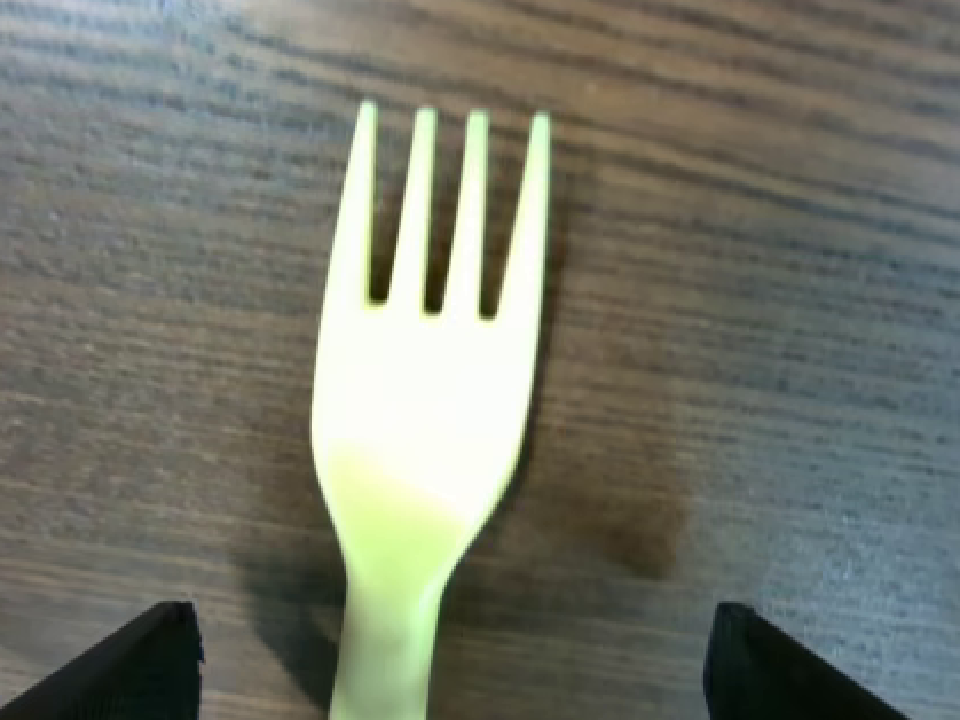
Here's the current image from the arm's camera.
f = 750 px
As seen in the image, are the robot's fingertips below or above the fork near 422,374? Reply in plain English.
In the image, the robot's fingertips are below the fork near 422,374.
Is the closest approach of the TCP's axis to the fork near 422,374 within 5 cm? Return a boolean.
true
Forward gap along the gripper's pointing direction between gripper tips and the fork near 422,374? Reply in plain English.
The forward distance from the fingertips along the gripper's pointing direction to the fork near 422,374 is 8 mm.
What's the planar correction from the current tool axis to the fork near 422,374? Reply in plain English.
The in-plane displacement from the gripper axis to the fork near 422,374 amounts to 3 mm left and 34 mm up.
